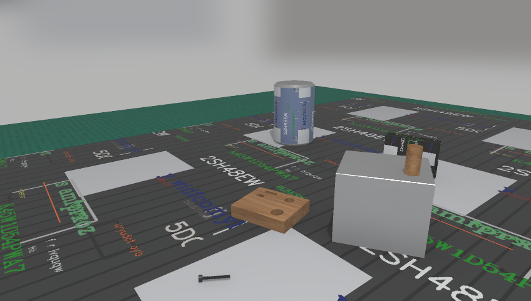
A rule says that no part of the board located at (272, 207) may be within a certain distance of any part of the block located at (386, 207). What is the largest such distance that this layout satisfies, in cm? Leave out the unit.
3
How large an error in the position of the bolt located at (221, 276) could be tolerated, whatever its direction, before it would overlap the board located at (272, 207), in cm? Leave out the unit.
8
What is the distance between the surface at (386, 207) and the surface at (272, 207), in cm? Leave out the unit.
12
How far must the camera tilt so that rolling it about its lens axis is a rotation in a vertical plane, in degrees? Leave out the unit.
18
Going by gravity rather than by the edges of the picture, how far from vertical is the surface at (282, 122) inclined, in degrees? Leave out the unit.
0
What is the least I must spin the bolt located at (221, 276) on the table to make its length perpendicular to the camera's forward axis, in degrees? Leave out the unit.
6
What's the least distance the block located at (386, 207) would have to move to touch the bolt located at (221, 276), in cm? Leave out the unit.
11
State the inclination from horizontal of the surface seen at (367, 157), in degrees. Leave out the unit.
0
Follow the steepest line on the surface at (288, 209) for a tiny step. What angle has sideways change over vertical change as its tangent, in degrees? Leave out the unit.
90
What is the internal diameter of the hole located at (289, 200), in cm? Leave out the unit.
1
